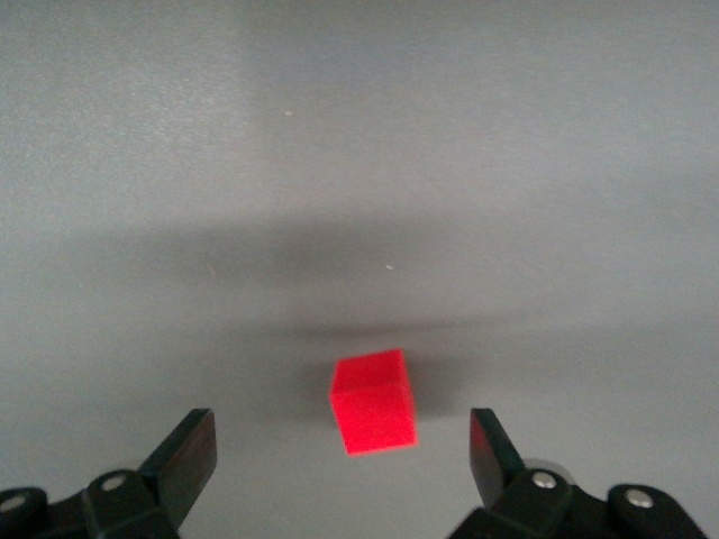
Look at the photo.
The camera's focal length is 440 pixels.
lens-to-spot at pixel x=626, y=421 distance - 233 mm.
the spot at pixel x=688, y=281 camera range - 211 mm.
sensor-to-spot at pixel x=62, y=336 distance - 235 mm.
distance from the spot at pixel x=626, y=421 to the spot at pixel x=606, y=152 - 144 mm.
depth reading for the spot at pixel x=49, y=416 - 249 mm.
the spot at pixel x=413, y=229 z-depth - 211 mm.
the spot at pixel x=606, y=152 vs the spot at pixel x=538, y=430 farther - The spot at pixel x=538, y=430.
